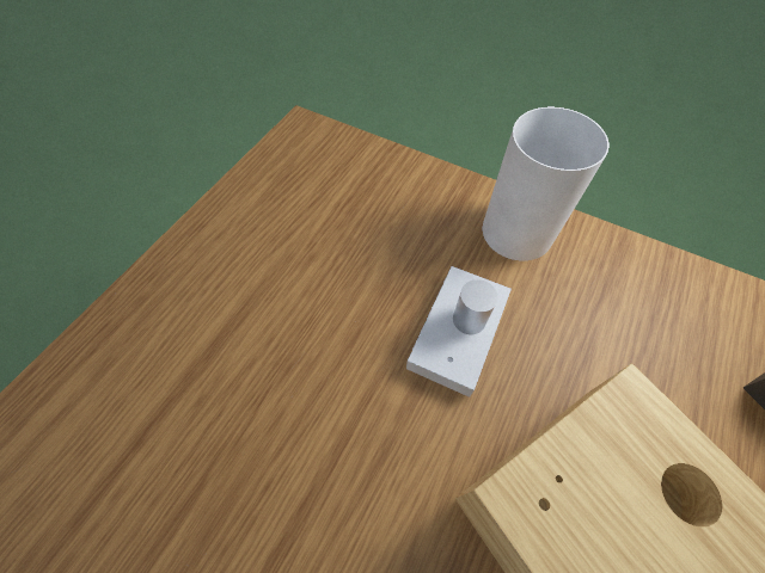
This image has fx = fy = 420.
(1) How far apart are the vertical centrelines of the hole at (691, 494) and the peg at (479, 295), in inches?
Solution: 7
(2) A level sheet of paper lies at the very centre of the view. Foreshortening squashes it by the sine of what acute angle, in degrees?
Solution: 59
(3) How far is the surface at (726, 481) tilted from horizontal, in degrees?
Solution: 0
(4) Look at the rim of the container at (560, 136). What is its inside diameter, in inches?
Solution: 3
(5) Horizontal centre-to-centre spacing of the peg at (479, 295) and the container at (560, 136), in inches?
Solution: 5
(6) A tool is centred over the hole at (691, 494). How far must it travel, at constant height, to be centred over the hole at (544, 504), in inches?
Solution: 4
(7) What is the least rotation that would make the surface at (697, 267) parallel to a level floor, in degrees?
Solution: 0
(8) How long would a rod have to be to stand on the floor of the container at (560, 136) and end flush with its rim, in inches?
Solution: 5
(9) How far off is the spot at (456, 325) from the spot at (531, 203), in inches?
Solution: 5
